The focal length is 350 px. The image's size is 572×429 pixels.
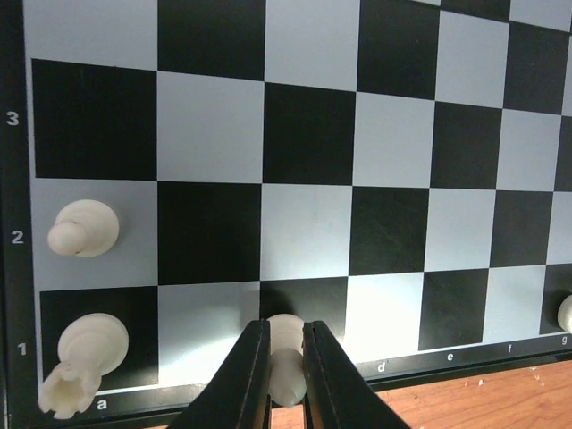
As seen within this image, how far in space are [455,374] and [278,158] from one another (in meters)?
0.11

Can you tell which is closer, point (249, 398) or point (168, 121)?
point (249, 398)

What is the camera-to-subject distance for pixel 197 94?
4.07 inches

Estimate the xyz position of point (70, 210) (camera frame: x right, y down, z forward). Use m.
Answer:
(-0.057, -0.001, 0.092)

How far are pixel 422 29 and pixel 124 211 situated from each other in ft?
0.38

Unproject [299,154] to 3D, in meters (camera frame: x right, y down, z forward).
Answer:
(0.005, -0.020, 0.114)

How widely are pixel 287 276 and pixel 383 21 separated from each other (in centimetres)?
9.2

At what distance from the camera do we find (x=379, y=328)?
12.9cm

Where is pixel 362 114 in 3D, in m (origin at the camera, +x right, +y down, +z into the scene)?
(0.027, -0.034, 0.118)

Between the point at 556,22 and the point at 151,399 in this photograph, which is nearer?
the point at 151,399

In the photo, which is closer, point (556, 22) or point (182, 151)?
point (182, 151)

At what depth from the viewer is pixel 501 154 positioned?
0.14 meters

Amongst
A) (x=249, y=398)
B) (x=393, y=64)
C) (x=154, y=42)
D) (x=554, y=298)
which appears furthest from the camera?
(x=554, y=298)

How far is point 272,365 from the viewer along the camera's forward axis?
9.3 centimetres

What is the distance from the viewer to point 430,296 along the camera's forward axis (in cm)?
13.4

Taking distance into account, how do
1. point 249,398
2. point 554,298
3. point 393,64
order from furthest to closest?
point 554,298 > point 393,64 > point 249,398

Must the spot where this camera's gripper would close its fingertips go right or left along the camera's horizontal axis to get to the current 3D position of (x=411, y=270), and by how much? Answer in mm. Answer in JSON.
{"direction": "right", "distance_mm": 47}

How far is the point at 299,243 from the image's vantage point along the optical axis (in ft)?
0.38

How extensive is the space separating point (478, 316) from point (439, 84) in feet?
0.31

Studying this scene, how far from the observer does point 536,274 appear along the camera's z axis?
0.15 m

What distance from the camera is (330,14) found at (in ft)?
0.37

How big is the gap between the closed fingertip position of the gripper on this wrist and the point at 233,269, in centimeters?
2.9

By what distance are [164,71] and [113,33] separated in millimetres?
16

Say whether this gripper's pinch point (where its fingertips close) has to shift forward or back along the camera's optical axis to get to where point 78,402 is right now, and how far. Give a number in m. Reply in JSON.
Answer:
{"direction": "back", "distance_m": 0.018}

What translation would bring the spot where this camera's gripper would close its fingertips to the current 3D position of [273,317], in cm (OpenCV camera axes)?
(-0.4, -0.3, 1.5)

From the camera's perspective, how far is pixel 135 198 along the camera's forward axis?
10.1 centimetres

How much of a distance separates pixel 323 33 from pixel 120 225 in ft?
0.28
